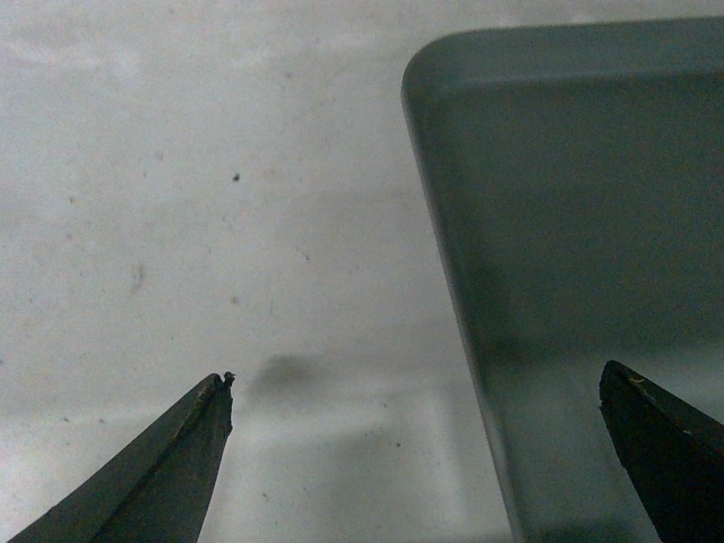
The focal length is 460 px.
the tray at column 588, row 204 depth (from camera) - 6 in
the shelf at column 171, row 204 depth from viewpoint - 6 in
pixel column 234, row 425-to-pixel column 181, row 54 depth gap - 3 in
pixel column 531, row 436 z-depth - 4 in
